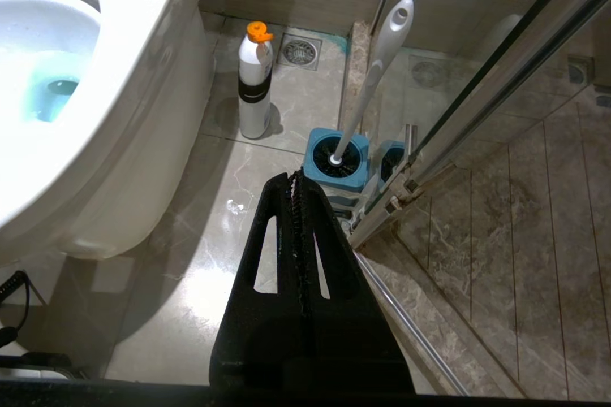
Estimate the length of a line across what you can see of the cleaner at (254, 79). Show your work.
Physical size ~ 5.7 cm
Opposite edges: (238, 79), (270, 80)
Apparent size = sqrt((270 - 238)**2 + (80 - 79)**2) = 32 px
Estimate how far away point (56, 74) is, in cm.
56.3
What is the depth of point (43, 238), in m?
0.374
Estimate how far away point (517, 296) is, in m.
0.663
